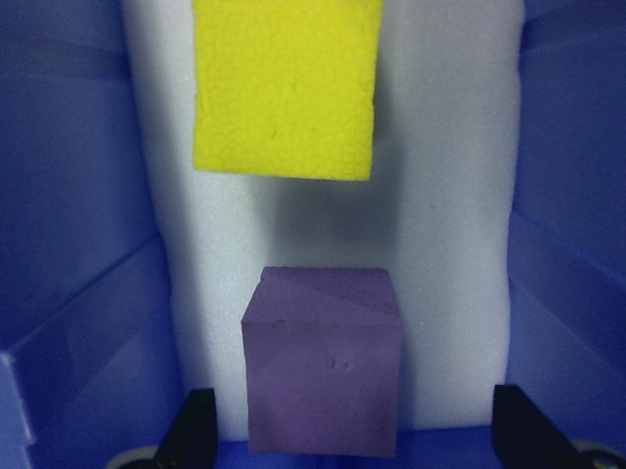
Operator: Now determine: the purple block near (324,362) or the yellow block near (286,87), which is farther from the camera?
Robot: The purple block
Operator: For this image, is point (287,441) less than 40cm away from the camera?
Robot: Yes
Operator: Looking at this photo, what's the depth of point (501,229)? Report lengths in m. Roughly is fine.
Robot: 0.22m
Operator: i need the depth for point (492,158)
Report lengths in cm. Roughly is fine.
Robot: 21cm
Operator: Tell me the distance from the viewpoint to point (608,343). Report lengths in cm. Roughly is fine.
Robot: 15cm
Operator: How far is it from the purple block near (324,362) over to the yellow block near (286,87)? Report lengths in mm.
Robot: 99mm
